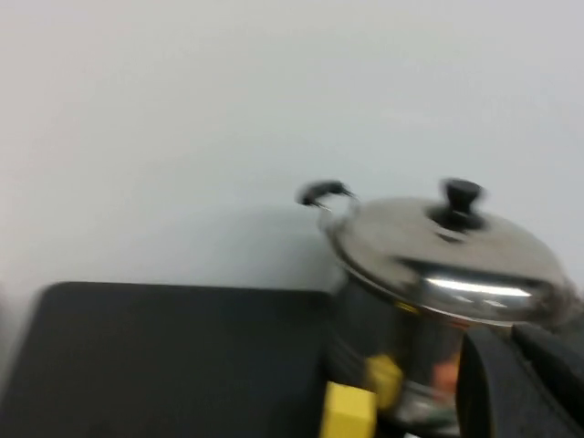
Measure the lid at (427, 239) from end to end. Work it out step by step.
Actual size ≈ 20.5 cm
Endpoints: (347, 217), (566, 278)
Apparent size = √((566 - 347)² + (278 - 217)²) = 227 px
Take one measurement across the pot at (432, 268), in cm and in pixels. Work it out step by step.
Actual size ≈ 21.5 cm
Endpoints: (327, 369), (476, 208)
Apparent size = √((476 - 327)² + (369 - 208)²) = 219 px
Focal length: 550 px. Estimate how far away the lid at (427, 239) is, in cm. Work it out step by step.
Distance = focal length · actual size / apparent size = 550 · 20.5 / 227 = 49.7 cm
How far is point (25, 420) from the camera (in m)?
0.447
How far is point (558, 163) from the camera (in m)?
0.708
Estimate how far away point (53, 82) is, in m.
0.571
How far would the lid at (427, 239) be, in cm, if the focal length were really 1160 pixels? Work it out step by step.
Distance = focal length · actual size / apparent size = 1160 · 20.5 / 227 = 104.8 cm
